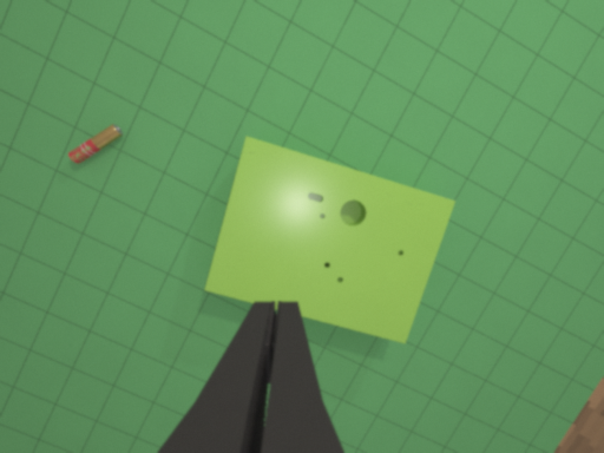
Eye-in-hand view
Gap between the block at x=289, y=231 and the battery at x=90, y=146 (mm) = 102
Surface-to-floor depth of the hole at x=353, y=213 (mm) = 15
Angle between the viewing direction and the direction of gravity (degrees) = 7
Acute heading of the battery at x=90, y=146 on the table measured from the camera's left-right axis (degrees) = 32
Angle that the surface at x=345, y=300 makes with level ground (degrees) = 0
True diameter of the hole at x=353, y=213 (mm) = 20
